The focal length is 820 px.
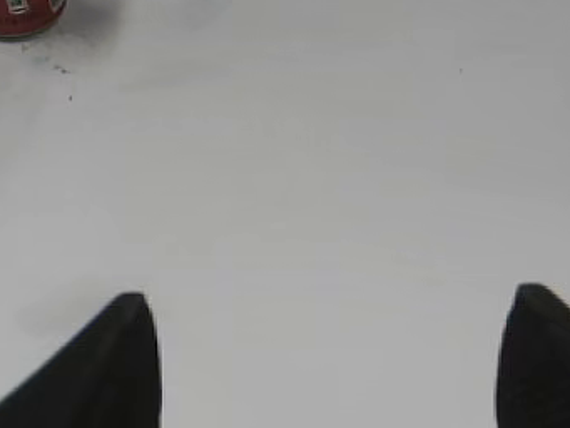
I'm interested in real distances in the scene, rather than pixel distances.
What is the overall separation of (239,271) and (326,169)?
6.9cm

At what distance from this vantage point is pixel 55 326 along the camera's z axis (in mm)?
368

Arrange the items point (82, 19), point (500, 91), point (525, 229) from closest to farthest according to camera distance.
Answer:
point (525, 229) < point (500, 91) < point (82, 19)

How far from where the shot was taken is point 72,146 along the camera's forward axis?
0.426 m

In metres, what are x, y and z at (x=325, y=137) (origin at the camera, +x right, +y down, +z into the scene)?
(0.020, -0.039, 0.413)

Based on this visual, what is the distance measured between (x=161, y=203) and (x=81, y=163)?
51 mm

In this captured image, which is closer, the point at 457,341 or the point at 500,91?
the point at 457,341

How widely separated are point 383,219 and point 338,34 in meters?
0.129

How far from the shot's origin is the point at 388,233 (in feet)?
1.231

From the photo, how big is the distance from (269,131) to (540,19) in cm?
16.6

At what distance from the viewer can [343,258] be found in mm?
371

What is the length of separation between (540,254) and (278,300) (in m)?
0.118

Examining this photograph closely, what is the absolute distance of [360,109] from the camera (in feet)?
1.383

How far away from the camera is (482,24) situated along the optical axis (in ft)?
1.470

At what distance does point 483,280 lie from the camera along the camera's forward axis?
0.355 metres

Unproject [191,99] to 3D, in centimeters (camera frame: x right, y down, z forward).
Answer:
(-5.0, -6.1, 43.9)

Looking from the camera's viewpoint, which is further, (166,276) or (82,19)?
(82,19)

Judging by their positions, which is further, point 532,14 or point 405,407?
point 532,14

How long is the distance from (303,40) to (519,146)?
136mm

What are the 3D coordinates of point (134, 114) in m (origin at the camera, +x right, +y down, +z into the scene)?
(-0.079, -0.052, 0.436)

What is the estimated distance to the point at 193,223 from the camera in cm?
39.2

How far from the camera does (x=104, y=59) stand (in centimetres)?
45.9

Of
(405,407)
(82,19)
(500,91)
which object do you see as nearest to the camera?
(405,407)
